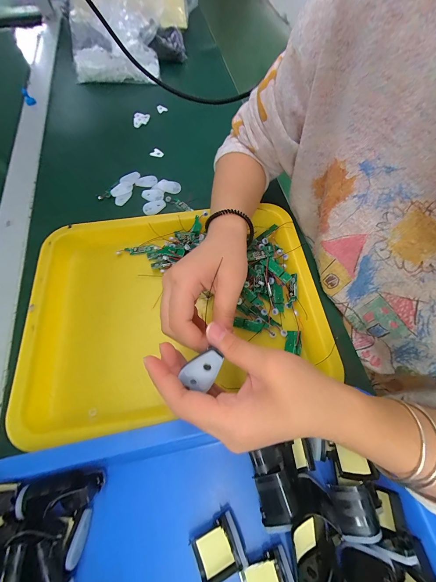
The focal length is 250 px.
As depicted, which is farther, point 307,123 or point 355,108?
point 307,123

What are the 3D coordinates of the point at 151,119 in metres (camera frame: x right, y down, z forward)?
(-0.132, -0.344, 0.493)

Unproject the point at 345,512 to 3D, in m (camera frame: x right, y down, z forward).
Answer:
(0.107, 0.185, 0.206)

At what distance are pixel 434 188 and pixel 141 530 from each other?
0.37 m

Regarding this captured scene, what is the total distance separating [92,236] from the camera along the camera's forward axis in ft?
1.12

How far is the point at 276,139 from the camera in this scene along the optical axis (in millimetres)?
270

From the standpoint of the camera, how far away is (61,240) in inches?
12.90

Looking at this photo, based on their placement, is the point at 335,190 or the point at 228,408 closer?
the point at 228,408

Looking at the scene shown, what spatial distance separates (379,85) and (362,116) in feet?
0.06

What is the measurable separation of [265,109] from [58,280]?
0.32 m

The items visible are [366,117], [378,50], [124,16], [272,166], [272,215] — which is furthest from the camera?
[124,16]

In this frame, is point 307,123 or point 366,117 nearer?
point 366,117

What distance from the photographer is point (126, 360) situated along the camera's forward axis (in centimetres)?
30.1

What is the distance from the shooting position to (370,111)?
19.3cm

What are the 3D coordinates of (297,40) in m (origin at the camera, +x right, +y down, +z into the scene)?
(0.068, -0.216, 0.212)

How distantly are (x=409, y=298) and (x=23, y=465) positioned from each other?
364 mm

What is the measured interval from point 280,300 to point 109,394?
0.23m

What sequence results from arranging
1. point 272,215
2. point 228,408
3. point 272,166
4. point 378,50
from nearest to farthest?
point 228,408
point 378,50
point 272,166
point 272,215

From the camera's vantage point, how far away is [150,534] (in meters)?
0.23

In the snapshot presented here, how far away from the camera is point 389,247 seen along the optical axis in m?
0.22

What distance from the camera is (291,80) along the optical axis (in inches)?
9.02

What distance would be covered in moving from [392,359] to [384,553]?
161mm

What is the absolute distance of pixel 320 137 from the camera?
24.4 cm
